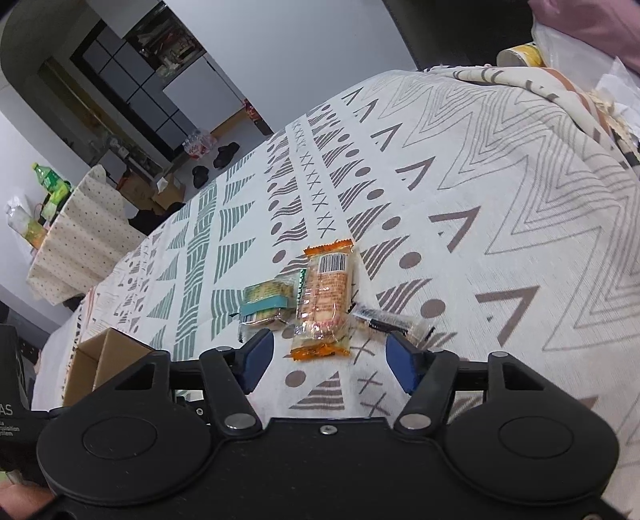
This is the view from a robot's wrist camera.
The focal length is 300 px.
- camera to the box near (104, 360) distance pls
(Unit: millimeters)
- 236 millimetres
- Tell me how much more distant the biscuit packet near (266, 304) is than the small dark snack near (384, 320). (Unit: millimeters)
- 72 millimetres
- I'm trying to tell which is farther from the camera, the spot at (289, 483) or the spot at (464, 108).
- the spot at (464, 108)
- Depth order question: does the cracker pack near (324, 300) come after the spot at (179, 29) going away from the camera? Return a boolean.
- false
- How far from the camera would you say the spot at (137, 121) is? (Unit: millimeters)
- 2532 millimetres
